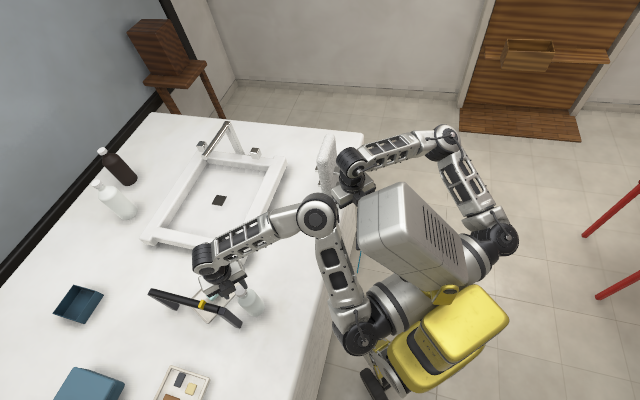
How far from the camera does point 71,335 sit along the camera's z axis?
109.6cm

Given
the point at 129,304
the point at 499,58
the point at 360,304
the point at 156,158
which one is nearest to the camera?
the point at 360,304

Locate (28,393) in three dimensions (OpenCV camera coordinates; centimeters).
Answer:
(-93.5, 62.1, 100.1)

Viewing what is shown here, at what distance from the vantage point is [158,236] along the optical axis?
3.990 ft

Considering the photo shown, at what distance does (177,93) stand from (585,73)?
320.4cm

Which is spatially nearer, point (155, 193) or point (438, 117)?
point (155, 193)

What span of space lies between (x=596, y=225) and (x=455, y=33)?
5.515 feet

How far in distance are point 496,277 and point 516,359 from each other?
0.46 meters

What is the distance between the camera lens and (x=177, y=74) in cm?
213.7

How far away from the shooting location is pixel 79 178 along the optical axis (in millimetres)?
1858

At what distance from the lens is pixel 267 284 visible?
112.4 centimetres

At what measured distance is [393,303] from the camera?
71.2 centimetres

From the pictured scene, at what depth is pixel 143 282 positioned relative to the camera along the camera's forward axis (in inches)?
46.65

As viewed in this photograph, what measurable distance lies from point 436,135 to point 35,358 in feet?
4.87

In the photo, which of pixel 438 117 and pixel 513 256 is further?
pixel 438 117

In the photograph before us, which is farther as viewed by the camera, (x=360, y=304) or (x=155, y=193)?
(x=155, y=193)

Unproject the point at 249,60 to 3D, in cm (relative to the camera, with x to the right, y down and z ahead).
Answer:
(-71.5, -141.4, 316.5)

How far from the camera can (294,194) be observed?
4.424ft

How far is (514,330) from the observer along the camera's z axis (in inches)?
68.60

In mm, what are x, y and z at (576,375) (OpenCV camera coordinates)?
(1308, 895, 1591)

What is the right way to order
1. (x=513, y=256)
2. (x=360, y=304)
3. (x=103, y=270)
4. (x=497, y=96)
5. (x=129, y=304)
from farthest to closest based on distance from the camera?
(x=497, y=96) > (x=513, y=256) > (x=103, y=270) > (x=129, y=304) > (x=360, y=304)

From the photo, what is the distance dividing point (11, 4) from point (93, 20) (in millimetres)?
403

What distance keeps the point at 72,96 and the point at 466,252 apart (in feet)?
6.97
